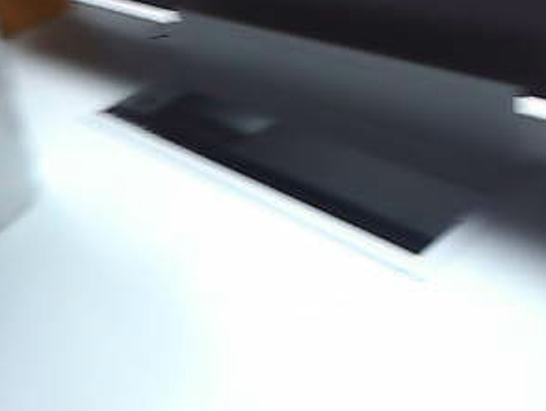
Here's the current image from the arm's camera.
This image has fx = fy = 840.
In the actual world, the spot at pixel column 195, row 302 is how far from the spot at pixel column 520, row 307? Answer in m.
roughly 0.181 meters
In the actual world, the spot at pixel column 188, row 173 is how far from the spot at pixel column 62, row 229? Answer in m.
roughly 0.094 meters
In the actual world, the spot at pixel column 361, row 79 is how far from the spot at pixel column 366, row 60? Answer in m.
roughly 0.018 meters
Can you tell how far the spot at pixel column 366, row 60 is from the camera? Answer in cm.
roughly 57.3 centimeters
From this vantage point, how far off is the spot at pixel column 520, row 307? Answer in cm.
roughly 41.2 centimeters
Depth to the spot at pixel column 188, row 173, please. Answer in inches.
roughly 23.6 inches
